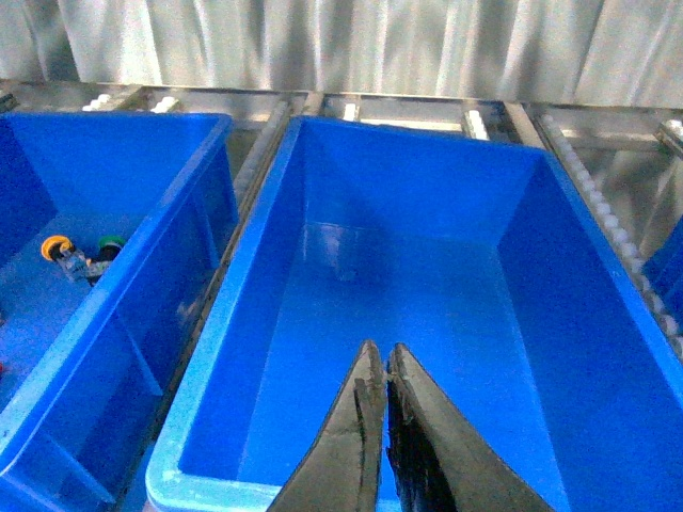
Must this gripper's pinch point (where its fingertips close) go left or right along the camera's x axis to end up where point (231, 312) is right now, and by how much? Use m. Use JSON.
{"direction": "left", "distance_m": 0.099}

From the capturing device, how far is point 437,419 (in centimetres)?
7.2

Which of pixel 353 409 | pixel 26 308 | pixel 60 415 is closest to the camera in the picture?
pixel 353 409

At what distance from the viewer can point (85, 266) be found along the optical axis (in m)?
0.553

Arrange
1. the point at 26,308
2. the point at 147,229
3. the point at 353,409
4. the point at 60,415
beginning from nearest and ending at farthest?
the point at 353,409 < the point at 60,415 < the point at 147,229 < the point at 26,308

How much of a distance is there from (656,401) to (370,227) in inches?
17.74

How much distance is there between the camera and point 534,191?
59.6cm

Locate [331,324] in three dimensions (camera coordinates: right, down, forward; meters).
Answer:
(-0.022, 0.080, 0.532)

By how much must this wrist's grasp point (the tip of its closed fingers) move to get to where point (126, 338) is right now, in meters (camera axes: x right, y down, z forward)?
(-0.194, 0.042, 0.241)

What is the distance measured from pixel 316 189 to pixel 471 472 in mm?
617

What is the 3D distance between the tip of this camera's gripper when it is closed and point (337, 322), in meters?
0.437

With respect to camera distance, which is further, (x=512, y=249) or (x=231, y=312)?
(x=512, y=249)

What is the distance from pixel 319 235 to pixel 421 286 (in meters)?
0.182

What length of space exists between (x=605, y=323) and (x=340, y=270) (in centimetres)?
34.0

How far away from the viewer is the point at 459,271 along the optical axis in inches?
24.86

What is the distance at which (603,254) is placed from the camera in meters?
0.419

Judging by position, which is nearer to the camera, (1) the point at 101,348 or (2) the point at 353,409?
(2) the point at 353,409

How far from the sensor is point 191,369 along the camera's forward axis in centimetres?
27.6

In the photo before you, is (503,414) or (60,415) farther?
(503,414)

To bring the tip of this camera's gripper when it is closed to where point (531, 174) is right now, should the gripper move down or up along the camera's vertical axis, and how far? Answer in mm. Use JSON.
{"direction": "up", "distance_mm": 150}

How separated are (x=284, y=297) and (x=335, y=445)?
0.504 meters

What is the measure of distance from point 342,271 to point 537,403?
0.987 feet

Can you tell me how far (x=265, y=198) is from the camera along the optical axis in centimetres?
45.6

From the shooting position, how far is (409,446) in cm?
7.6

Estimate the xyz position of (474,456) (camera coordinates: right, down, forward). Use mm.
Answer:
(20, 30, 65)

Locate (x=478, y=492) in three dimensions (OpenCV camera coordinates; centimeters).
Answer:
(1.8, 3.3, 5.9)

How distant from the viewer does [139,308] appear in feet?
1.181
